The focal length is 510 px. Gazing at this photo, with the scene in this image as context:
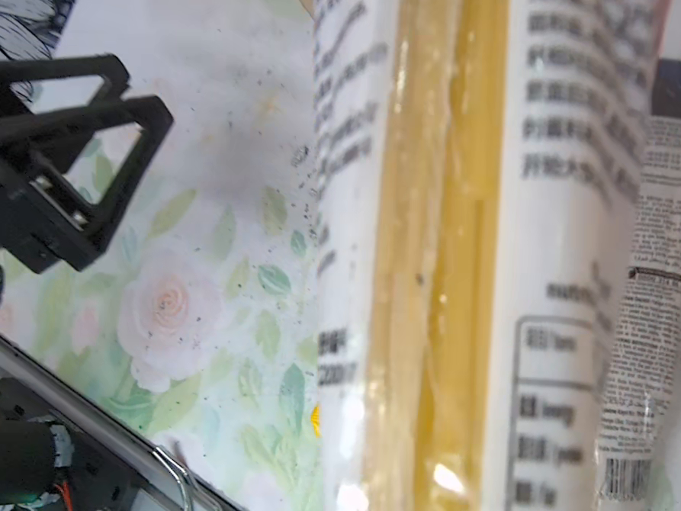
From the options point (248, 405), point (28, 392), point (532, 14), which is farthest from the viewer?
point (28, 392)

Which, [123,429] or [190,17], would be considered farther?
[190,17]

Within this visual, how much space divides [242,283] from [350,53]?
372mm

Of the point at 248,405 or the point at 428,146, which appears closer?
the point at 428,146

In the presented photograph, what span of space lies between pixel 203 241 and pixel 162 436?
15.2cm

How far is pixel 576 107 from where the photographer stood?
58 mm

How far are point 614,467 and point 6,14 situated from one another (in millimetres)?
742

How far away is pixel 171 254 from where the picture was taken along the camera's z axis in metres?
0.486

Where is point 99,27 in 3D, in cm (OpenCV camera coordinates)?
(-23.0, -20.7, 62.9)

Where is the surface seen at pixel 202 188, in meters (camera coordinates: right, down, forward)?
(-0.110, -0.048, 0.488)

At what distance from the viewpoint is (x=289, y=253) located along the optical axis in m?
0.418

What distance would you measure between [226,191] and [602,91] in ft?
1.411

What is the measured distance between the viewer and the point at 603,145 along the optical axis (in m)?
0.058

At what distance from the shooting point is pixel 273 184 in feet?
1.464

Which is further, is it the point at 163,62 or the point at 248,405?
the point at 163,62

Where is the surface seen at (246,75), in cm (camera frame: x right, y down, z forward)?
(-7.2, -13.9, 49.8)

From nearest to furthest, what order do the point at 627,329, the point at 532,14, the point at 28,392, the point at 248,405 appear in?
the point at 532,14 < the point at 627,329 < the point at 248,405 < the point at 28,392

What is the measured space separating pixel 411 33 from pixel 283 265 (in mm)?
355

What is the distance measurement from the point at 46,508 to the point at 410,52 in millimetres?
521

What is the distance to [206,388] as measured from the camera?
0.425m

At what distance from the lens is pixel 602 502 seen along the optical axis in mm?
222

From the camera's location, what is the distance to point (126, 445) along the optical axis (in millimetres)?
451

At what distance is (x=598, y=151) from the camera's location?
5.8 cm
